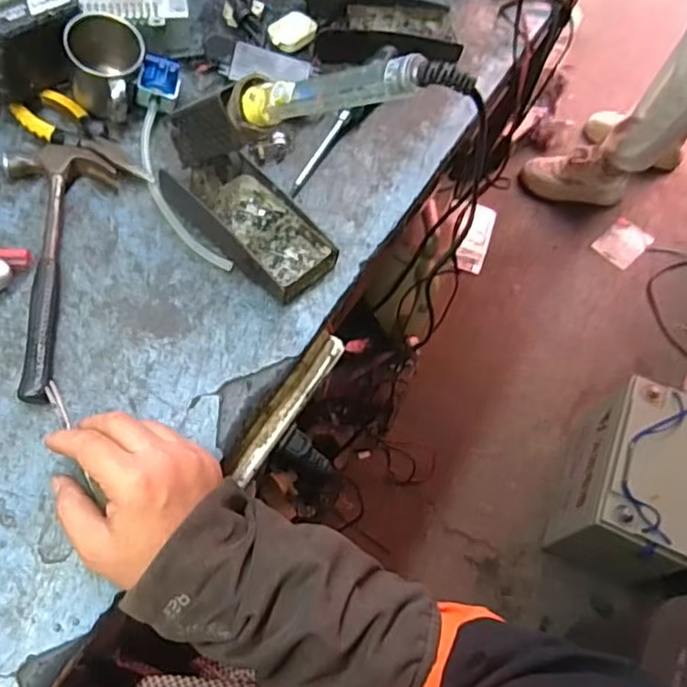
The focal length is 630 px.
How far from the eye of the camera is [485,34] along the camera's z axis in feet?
2.588

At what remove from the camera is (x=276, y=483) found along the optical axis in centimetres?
122.7

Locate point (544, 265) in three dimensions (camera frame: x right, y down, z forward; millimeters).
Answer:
(504, -190, 1769)

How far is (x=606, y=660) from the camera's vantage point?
1.191ft

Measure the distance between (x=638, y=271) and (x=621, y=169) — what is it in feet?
0.865

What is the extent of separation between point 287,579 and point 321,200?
356 millimetres

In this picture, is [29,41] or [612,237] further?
[612,237]

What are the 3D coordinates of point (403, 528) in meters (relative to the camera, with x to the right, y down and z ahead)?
(0.117, 0.385, 1.289)

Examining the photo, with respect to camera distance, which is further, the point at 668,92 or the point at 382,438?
the point at 668,92

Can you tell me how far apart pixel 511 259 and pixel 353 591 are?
1449 mm

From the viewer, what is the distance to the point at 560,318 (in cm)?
168.9

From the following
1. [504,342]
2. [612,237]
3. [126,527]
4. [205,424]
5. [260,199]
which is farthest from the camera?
[612,237]

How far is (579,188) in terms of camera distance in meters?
1.844

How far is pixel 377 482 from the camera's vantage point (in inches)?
52.42

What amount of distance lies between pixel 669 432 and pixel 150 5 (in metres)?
1.149

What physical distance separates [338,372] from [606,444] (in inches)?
21.36

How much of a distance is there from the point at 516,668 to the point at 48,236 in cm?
47.2

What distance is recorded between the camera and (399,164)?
651 mm

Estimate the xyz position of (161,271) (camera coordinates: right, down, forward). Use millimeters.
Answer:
(-160, -61, 536)

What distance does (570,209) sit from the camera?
189.2 cm

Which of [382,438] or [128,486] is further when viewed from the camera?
[382,438]

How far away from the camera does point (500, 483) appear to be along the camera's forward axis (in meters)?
1.425

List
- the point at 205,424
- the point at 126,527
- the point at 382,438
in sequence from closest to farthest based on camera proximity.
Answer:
the point at 126,527 → the point at 205,424 → the point at 382,438
